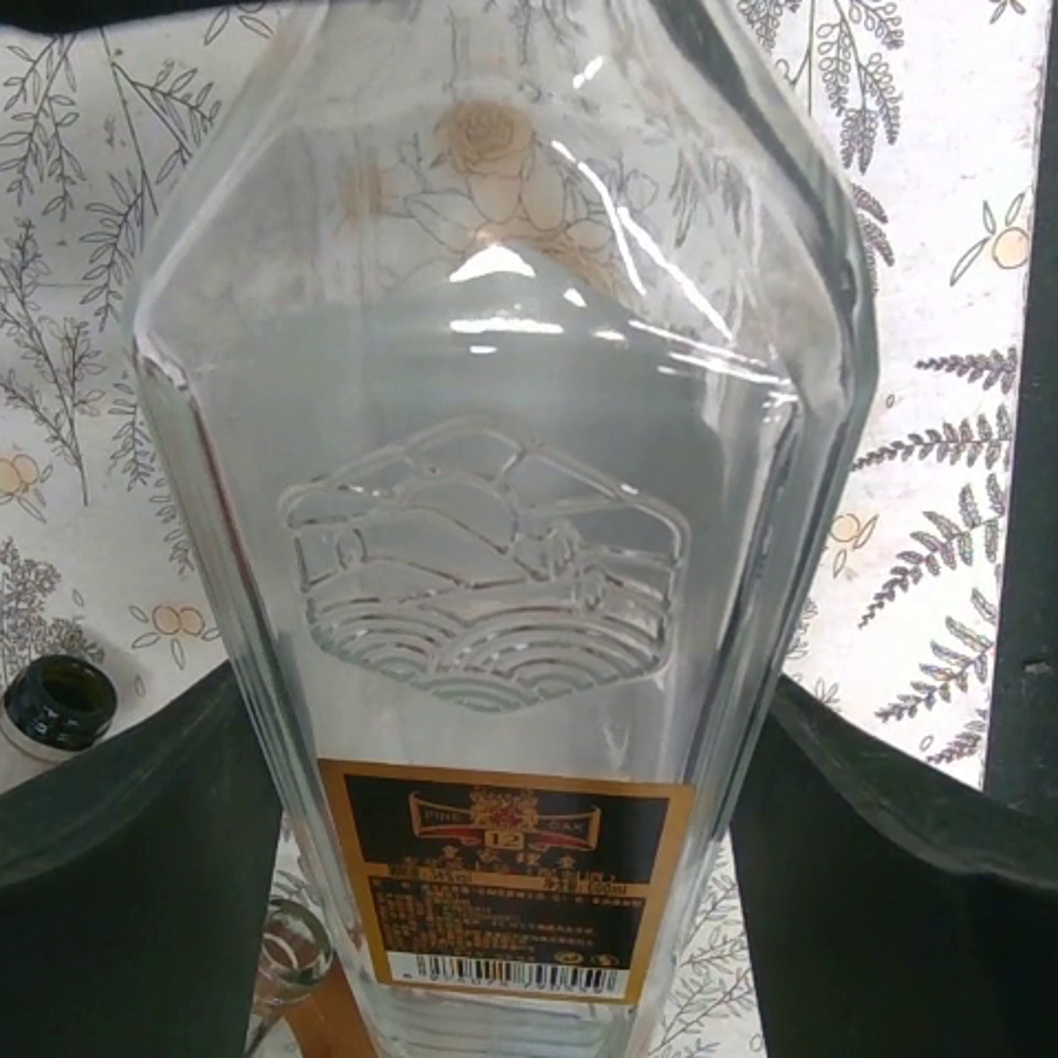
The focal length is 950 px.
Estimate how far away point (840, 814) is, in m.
0.09
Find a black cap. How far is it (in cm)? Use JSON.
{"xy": [62, 695], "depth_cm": 25.9}
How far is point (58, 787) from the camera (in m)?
0.09
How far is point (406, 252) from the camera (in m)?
0.07
